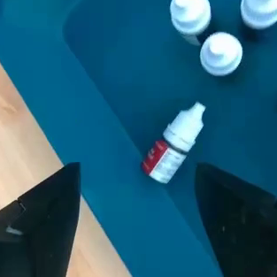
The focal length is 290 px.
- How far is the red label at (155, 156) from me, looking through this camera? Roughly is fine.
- approx. 6 in
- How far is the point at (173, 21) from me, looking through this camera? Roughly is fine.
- approx. 5 in
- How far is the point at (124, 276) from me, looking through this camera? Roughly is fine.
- approx. 8 in
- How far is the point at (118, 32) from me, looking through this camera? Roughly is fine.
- approx. 7 in
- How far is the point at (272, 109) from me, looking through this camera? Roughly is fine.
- approx. 6 in
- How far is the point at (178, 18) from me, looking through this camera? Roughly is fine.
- approx. 5 in
